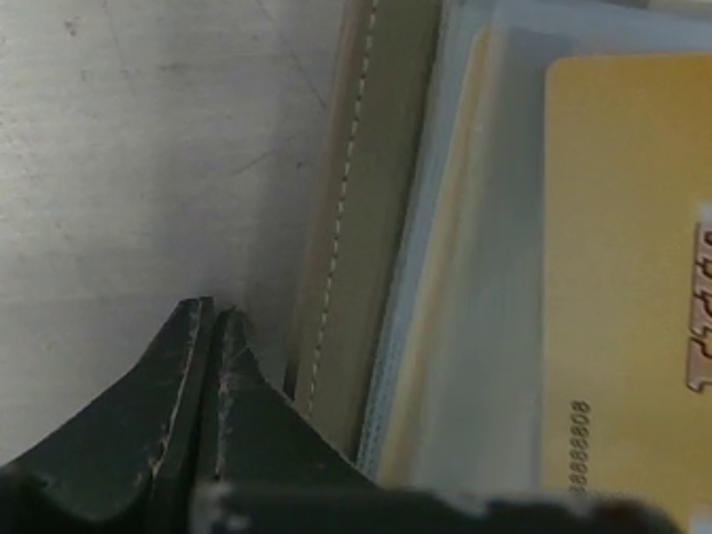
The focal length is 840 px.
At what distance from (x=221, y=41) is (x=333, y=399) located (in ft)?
0.23

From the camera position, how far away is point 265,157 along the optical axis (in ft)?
0.47

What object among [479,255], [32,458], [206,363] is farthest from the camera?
[479,255]

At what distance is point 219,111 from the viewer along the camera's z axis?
138 mm

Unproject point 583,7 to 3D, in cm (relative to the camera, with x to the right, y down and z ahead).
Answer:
(3.7, -4.3, 14.1)

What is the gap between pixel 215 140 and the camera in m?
0.14

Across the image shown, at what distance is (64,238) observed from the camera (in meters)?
0.14

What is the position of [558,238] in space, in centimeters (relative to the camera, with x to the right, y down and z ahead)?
(3.2, -0.5, 13.9)

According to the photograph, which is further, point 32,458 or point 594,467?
point 594,467

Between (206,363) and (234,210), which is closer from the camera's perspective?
(206,363)

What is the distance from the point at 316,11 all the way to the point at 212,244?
0.143 ft

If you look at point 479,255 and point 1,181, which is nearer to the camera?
point 1,181

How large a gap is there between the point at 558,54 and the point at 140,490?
99 millimetres

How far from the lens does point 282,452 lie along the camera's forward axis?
84 mm

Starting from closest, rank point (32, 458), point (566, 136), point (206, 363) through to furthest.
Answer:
point (32, 458), point (206, 363), point (566, 136)

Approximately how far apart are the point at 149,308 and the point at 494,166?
0.07 metres

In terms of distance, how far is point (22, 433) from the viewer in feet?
0.48

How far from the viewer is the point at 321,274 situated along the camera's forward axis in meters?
0.15

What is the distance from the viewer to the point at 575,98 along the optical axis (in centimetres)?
13.1

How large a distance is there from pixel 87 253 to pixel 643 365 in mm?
91

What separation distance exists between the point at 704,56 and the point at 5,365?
0.396 ft

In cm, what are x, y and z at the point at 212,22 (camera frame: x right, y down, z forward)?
(-2.3, -4.0, 13.3)

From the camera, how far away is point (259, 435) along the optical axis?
0.09 m
